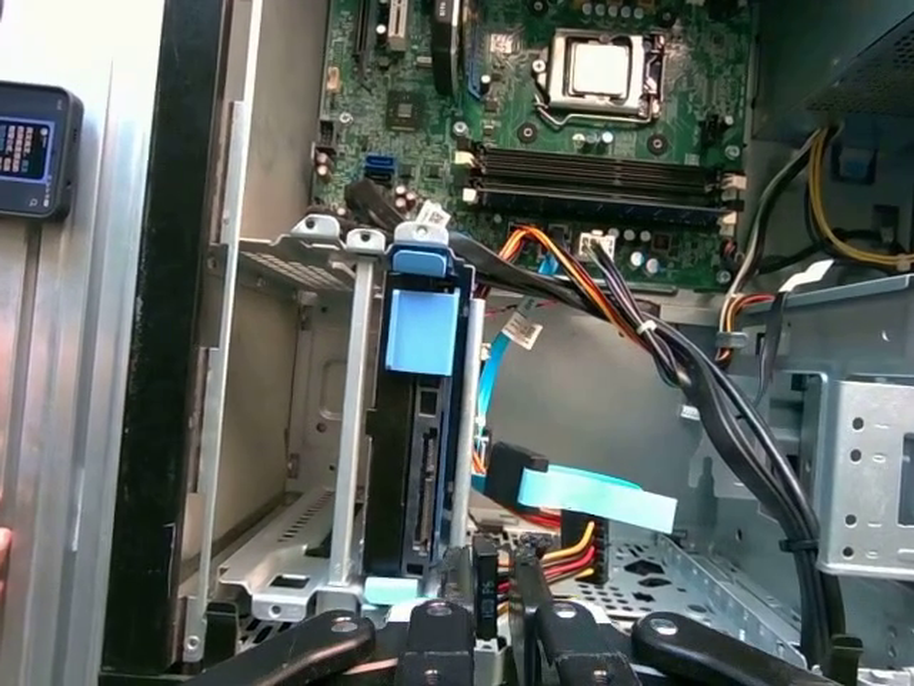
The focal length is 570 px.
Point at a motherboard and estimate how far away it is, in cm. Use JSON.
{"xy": [579, 120], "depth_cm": 32.2}
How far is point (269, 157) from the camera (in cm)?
25.1
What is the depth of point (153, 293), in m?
0.16
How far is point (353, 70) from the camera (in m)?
0.32
